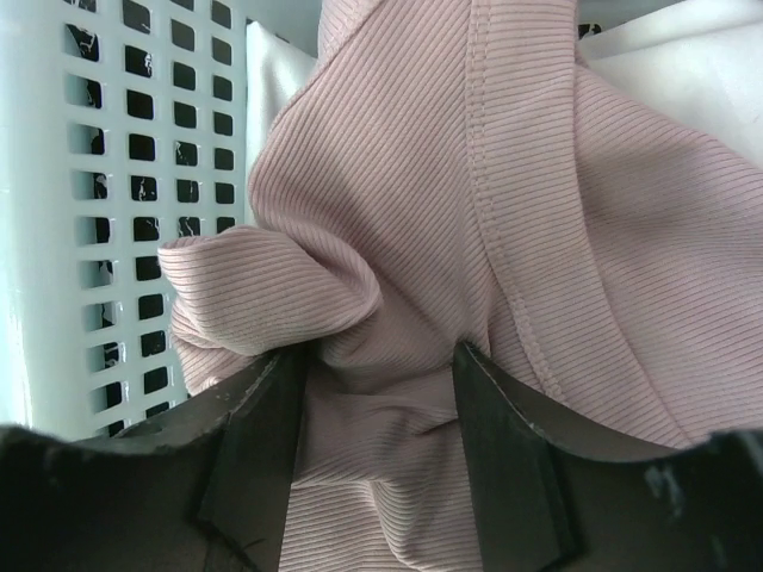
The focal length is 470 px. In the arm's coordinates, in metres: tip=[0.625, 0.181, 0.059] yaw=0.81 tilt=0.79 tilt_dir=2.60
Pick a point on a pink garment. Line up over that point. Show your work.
Pink garment: at (457, 185)
Spot straight below the gripper: (380, 351)
Error right in the picture ≈ 0.026 m
Error up in the picture ≈ 0.048 m
Picture right, in the arm's axes = (cos(yaw), sin(yaw)) = (cos(0.81), sin(0.81)) = (0.689, 0.724)
Picture up, in the arm's axes = (-sin(yaw), cos(yaw)) = (-0.724, 0.689)
Move = error right × picture right + error up × picture up = 0.026 × (0.689, 0.724) + 0.048 × (-0.724, 0.689) = (-0.017, 0.052) m
New position = tip + move = (0.625, 0.181) + (-0.017, 0.052) = (0.608, 0.233) m
Distance to move = √((-0.017)² + 0.052²) = 0.055 m
Lined up before the move (within 0.02 m)? 0.055 ≥ 0.02, so no
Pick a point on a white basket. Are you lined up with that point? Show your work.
White basket: at (162, 62)
Spot straight below the gripper: (380, 351)
Error right in the picture ≈ -0.049 m
Error up in the picture ≈ 0.082 m
Picture right, in the arm's axes = (cos(yaw), sin(yaw)) = (cos(0.81), sin(0.81)) = (0.689, 0.724)
Picture up, in the arm's axes = (-sin(yaw), cos(yaw)) = (-0.724, 0.689)
Move = error right × picture right + error up × picture up = -0.049 × (0.689, 0.724) + 0.082 × (-0.724, 0.689) = (-0.093, 0.021) m
New position = tip + move = (0.625, 0.181) + (-0.093, 0.021) = (0.532, 0.202) m
Distance to move = √((-0.093)² + 0.021²) = 0.095 m
Lined up (within 0.02 m)? 0.095 ≥ 0.02, so no
